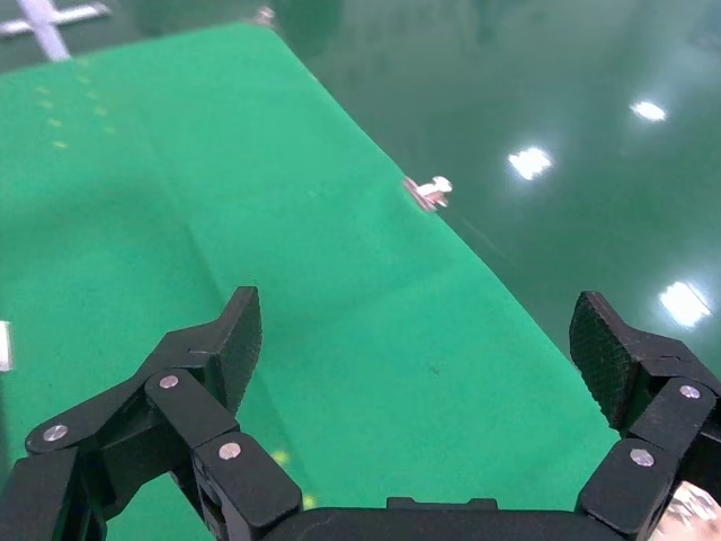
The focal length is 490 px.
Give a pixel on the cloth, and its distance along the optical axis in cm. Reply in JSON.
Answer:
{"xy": [246, 224], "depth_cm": 73.9}

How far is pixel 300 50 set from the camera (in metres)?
1.010

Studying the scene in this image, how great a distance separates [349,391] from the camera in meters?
0.570

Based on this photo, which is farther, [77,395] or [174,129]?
[174,129]

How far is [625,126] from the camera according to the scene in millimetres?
808

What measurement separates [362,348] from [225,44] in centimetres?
77.8

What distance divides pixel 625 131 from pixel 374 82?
17.87 inches

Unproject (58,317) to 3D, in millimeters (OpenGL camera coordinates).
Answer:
(-396, -62, -663)

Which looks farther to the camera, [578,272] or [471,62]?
[471,62]

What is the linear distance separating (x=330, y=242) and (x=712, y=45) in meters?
0.869

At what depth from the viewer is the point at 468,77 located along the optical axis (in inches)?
36.21

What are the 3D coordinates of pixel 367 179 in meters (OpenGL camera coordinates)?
(0.013, 0.143, -0.779)

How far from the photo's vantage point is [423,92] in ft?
2.949

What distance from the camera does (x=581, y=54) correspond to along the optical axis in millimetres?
937

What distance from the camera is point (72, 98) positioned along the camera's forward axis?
0.966 metres

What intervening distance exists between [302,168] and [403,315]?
0.326 meters

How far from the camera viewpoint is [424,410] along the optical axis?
55.0 centimetres
